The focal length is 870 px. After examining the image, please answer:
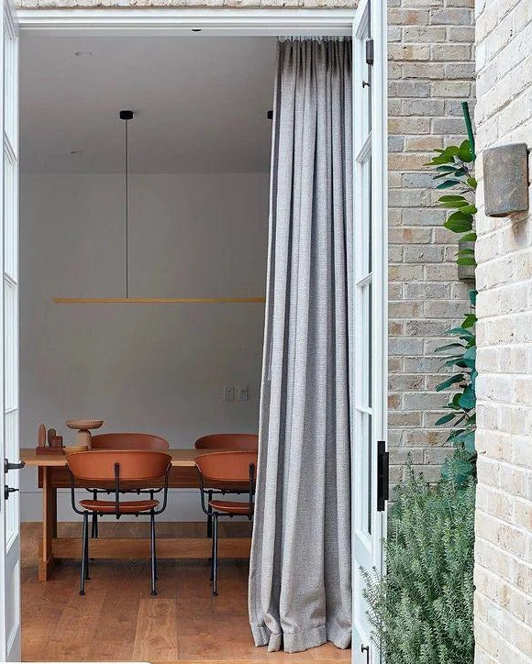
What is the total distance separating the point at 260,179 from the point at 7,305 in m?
4.42

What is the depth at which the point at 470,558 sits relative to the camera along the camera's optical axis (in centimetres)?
246

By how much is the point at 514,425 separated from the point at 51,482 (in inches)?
158

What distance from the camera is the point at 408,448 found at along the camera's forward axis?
3.26 m

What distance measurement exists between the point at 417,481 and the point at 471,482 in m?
0.38

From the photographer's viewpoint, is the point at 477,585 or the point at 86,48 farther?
the point at 86,48

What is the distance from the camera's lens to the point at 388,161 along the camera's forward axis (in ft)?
10.9

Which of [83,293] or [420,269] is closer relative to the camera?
[420,269]

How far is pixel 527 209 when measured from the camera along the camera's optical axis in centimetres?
182

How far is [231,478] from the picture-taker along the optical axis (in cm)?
493

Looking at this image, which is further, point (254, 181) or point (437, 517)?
point (254, 181)

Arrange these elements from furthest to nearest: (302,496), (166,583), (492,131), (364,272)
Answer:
(166,583), (302,496), (364,272), (492,131)

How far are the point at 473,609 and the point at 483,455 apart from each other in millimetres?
423

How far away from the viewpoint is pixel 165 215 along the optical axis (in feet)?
23.9

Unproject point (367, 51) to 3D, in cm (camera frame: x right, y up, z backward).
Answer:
(34, 95, -296)

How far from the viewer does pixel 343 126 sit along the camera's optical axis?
3891mm

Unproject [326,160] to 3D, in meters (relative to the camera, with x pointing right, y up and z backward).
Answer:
(0.27, 0.76, -3.88)

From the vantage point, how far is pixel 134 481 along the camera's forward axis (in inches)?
204

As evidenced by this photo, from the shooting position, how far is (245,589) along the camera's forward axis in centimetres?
499

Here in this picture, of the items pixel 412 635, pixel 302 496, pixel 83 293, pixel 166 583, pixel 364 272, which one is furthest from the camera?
pixel 83 293

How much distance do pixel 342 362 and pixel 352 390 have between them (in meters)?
0.13

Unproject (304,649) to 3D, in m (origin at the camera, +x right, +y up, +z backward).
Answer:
(0.17, -1.36, -3.73)

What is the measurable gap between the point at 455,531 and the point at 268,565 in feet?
4.98
